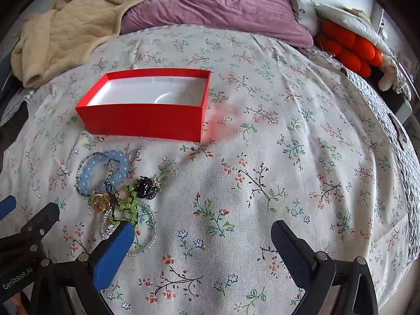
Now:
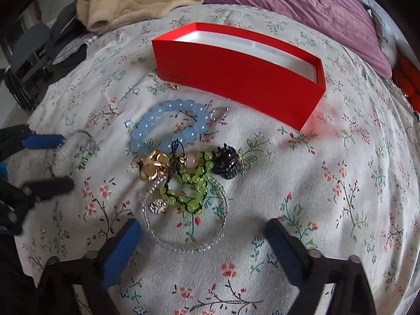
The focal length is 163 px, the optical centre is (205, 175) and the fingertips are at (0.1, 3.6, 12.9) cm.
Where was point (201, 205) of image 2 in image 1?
[136, 221]
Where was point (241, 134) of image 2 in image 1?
[153, 163]
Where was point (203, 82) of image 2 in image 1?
[121, 130]
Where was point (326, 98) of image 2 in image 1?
[228, 100]
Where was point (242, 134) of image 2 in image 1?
[154, 163]
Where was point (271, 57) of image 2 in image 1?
[168, 87]
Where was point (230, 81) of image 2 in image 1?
[136, 126]
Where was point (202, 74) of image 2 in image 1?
[116, 126]
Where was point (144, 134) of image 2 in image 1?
[87, 182]
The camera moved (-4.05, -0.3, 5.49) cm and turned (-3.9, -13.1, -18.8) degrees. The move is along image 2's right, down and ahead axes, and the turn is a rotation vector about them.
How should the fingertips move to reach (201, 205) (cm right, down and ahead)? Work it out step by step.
Match in image 1: (136, 221)
Lens distortion: too large to triangulate
Depth ≈ 10.9 cm
Right of the camera = (x - centre x) × depth / focal length = (201 - 205) × 10.9 / 163 = -0.3 cm
Down from the camera = (y - centre y) × depth / focal length = (205 - 175) × 10.9 / 163 = 2.0 cm
From the fingertips = (right, down, depth) - fingertips = (-0.3, 2.0, 10.9) - (0.1, 3.6, 12.9) = (-0.4, -1.6, -2.0) cm
Between the fingers? no
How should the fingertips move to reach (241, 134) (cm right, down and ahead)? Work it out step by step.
Match in image 1: (153, 163)
Lens distortion: too large to triangulate
Depth ≈ 13.7 cm
Right of the camera ≈ 3.2 cm
Down from the camera ≈ -3.6 cm
From the fingertips = (right, down, depth) - fingertips = (3.2, -3.6, 13.7) - (0.1, 3.6, 12.9) = (3.1, -7.2, 0.8) cm
Between the fingers? no
